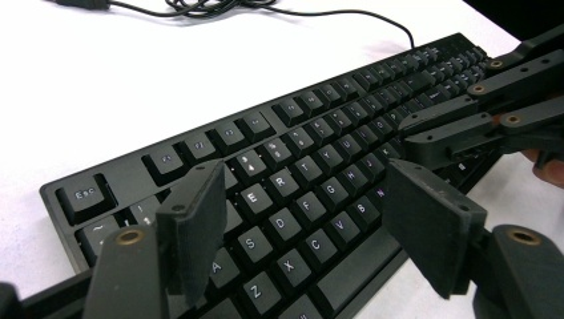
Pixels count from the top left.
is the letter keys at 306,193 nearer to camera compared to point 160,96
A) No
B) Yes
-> B
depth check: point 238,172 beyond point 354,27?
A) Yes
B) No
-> B
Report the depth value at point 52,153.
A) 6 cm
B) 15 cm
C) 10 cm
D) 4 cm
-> B
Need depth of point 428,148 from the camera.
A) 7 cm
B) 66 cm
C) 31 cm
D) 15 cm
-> D
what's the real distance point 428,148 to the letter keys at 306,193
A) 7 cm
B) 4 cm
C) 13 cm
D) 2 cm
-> A
